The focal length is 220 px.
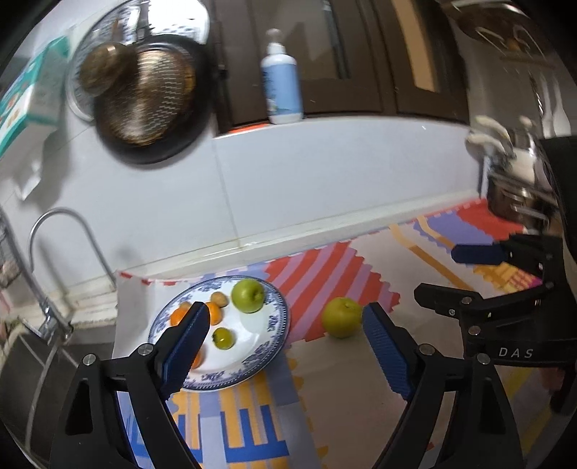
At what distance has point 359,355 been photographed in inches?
8.91

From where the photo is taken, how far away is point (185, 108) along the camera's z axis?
0.816ft

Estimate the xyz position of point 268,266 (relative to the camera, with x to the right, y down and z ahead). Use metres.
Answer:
(-0.031, 0.039, 0.410)

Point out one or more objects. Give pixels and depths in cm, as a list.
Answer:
- plate [277, 317]: 28.9 cm

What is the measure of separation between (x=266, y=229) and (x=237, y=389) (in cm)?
27.9

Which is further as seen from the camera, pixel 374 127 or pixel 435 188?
pixel 435 188

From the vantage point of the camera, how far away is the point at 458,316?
0.306 feet

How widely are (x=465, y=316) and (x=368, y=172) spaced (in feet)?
1.22

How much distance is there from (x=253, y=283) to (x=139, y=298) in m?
0.22

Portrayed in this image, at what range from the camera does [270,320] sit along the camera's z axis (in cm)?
28.9

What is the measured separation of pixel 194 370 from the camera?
23.0 centimetres

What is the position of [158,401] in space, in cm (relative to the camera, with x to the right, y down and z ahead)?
(-3.8, 4.7, 4.6)

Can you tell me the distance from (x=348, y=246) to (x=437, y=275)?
18.2 cm

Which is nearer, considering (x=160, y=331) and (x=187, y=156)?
(x=160, y=331)

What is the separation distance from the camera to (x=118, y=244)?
349 mm

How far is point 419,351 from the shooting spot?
67mm

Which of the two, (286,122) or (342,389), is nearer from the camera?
(342,389)

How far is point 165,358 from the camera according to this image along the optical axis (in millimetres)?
67
